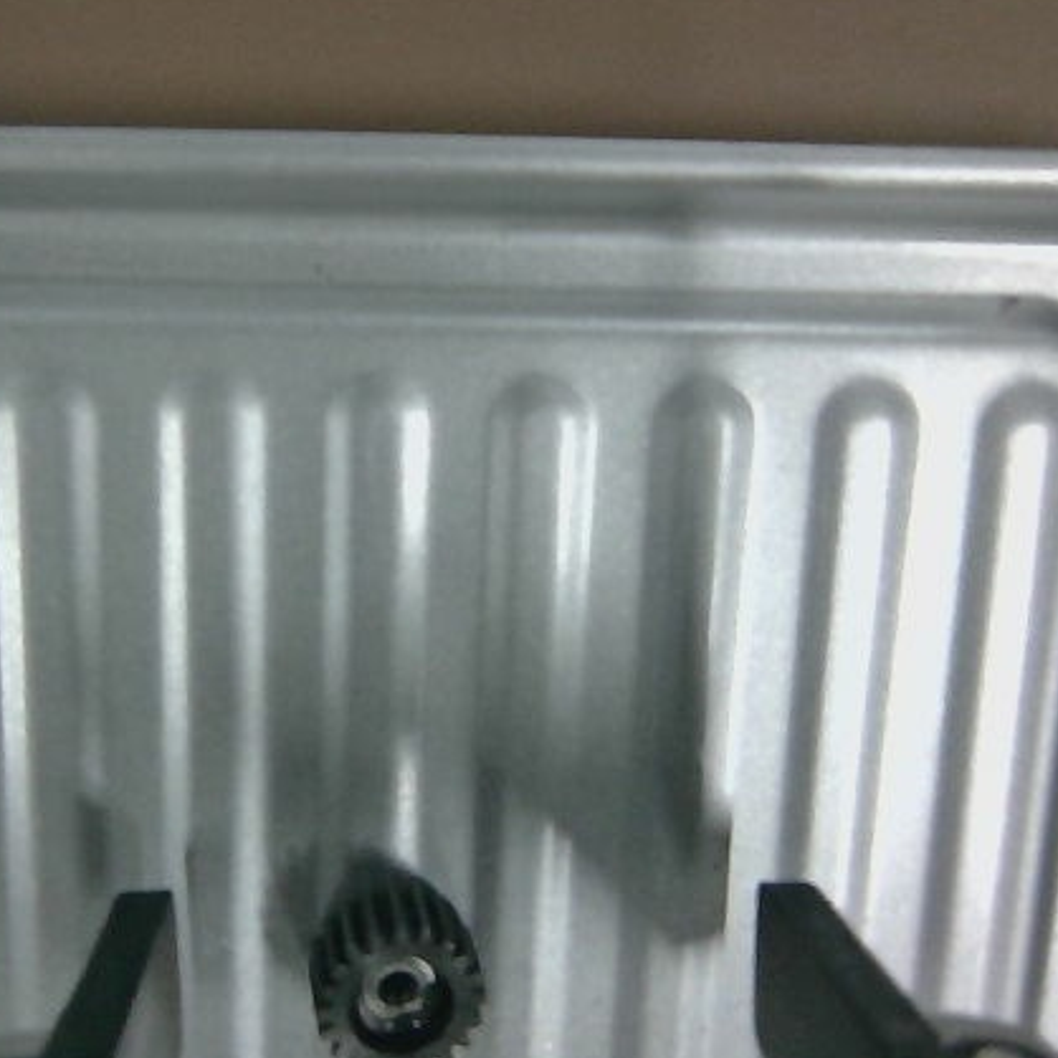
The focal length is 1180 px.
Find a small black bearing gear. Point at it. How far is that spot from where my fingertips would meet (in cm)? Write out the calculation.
Where the fingertips would meet: at (461, 932), depth ≈ 16.0 cm
Small black bearing gear: at (396, 970), depth ≈ 14.8 cm
Ahead = object depth − fingertip depth = 14.8 − 16.0 = -1.2 cm
Right of the fingertips ≈ -0.9 cm
Down from the fingertips ≈ 0.0 cm
Distance = √(ahead² + right² + down²) = √((-1.2)² + (-0.9)² + 0.0²) = 1.5 cm
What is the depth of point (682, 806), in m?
0.15
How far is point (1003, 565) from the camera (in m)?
0.15
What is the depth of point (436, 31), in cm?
13.8
